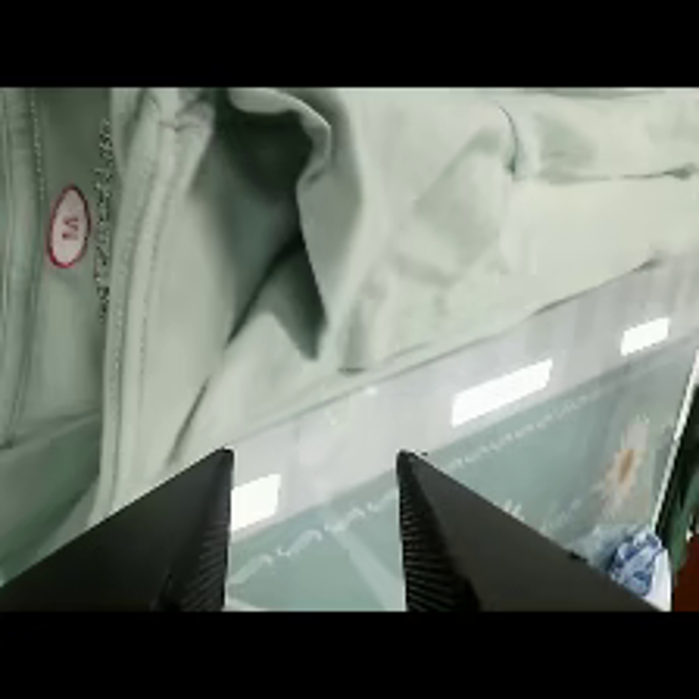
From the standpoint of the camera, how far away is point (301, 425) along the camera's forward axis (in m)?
0.343

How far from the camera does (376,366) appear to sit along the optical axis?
1.234ft

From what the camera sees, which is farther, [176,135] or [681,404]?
[681,404]

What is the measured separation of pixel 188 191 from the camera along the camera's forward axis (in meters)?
0.257

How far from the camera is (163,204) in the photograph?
250mm

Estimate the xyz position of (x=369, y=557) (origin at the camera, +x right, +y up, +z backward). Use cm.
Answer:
(2.5, -11.1, -42.5)

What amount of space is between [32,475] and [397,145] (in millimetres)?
201

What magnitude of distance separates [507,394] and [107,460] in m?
0.318

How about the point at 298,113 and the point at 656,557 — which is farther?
the point at 656,557

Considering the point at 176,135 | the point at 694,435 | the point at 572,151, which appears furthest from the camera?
the point at 694,435

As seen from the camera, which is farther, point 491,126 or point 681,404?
point 681,404

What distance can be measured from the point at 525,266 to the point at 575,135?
89 millimetres

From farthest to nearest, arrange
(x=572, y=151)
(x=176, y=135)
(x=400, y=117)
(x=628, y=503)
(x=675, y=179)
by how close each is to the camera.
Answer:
(x=628, y=503) > (x=675, y=179) > (x=572, y=151) > (x=400, y=117) > (x=176, y=135)

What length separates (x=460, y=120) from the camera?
1.184 feet

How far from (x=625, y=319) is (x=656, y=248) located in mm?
72

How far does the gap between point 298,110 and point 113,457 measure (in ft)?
0.463

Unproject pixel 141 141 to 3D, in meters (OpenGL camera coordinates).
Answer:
(-0.058, 0.069, -0.237)

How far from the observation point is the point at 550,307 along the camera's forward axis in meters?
0.526

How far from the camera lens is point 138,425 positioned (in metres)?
0.270

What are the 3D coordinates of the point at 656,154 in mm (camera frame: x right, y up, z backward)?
(264, 165, -598)

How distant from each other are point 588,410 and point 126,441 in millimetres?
487

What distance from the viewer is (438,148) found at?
35.2cm

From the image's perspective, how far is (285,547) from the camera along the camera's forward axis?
35.9 centimetres
